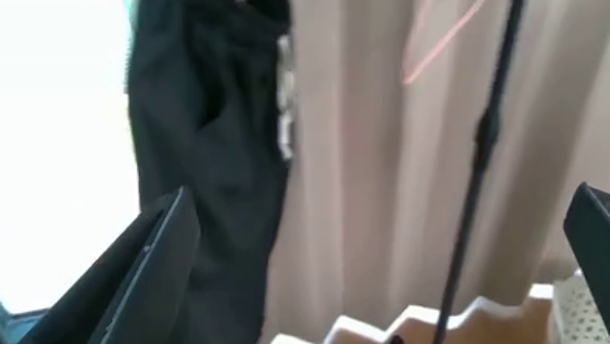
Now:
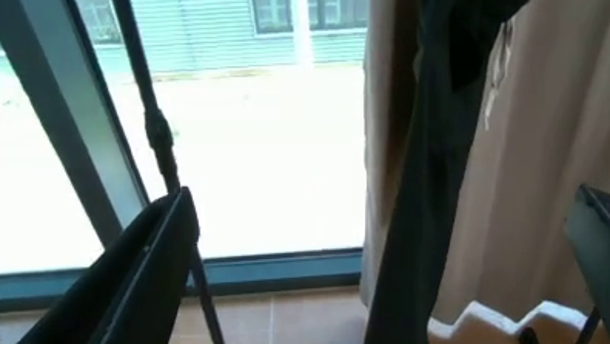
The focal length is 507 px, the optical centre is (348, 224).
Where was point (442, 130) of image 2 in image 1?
[189, 174]
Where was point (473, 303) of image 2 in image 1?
[342, 317]
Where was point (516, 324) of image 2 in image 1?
[385, 333]
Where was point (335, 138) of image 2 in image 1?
hidden
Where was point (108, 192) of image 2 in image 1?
out of view
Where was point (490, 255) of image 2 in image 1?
[349, 269]
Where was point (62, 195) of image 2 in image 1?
out of view
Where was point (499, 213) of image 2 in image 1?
[349, 227]
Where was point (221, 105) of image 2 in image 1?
[33, 139]
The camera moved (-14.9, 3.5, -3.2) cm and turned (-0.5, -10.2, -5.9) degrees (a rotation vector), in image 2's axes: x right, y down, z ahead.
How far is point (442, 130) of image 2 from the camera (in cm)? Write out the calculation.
Match in image 1: (189, 174)
Lens distortion: small
With the camera's turn undone = (189, 174) rotated by (0.5, 10.2, 5.9) degrees = (289, 161)
Disparity in x = 289 − 442 = -153 px
Pixels from centre = 289 − 348 = -59 px
Depth = (focal length × move right − pixels from centre × move ahead) / disparity = (507 × (-14.9) − (-59) × (-3.2)) / (-153) = (-7554.3 − 188.8) / (-153) = -7743.1 / (-153) = 50.6 cm
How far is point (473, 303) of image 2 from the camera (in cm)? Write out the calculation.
Match in image 1: (342, 317)
Lens distortion: small
With the camera's turn undone = (342, 317) rotated by (0.5, 10.2, 5.9) degrees = (423, 317)
Disparity in x = 423 − 473 = -50 px
Pixels from centre = 423 − 348 = 75 px
Depth = (focal length × move right − pixels from centre × move ahead) / disparity = (507 × (-14.9) − 75 × (-3.2)) / (-50) = (-7554.3 − (-240)) / (-50) = -7314.3 / (-50) = 146.3 cm
